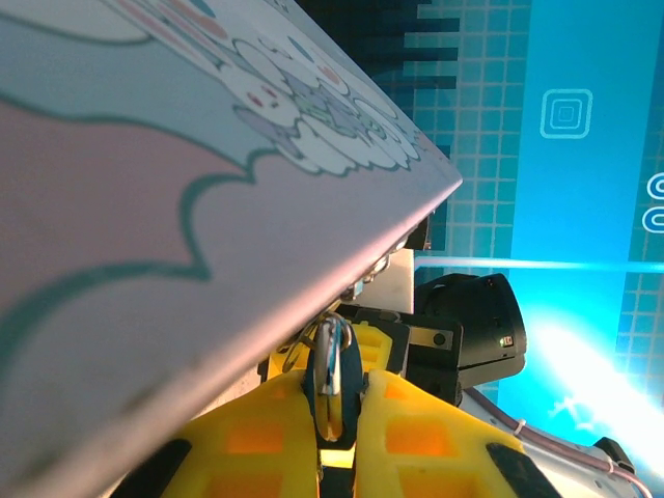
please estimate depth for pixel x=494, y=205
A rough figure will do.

669 mm

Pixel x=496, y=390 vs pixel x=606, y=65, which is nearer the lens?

pixel x=606, y=65

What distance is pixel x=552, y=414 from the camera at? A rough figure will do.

717 mm

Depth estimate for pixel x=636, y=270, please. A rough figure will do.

661 mm

